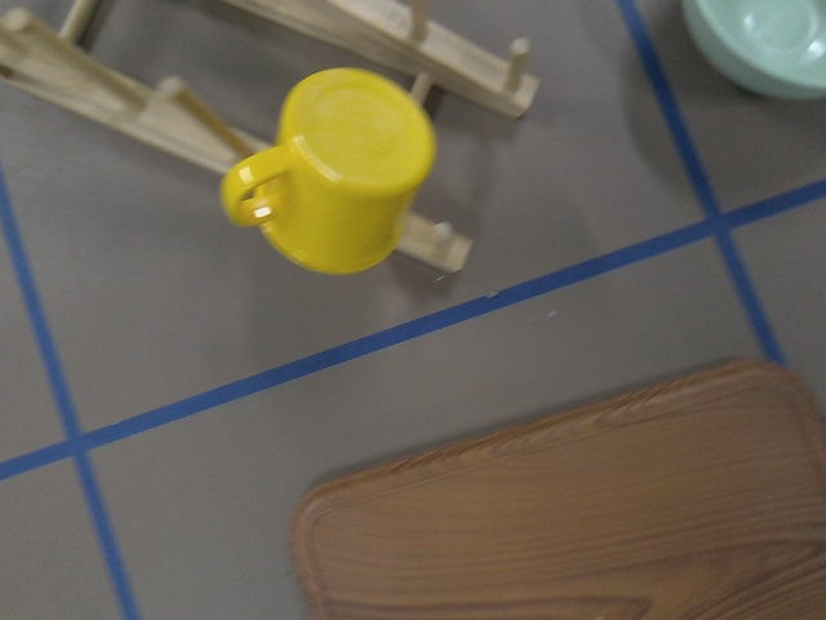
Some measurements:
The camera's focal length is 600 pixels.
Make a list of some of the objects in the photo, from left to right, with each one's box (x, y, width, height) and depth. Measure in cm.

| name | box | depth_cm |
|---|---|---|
| yellow mug | [222, 68, 213, 206] | 24.3 |
| brown wooden tray | [293, 362, 533, 258] | 32.6 |
| mint green bowl | [683, 0, 143, 99] | 34.0 |

